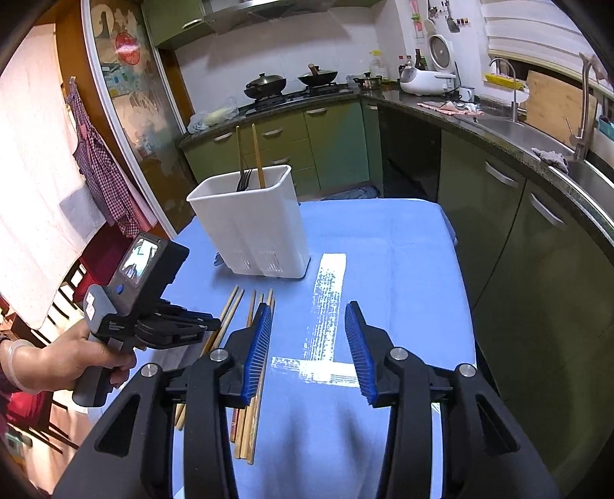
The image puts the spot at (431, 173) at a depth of 86cm.
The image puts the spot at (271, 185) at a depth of 31cm.
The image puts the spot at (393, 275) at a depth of 33cm.
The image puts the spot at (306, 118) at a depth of 141cm.
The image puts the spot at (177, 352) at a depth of 30cm.
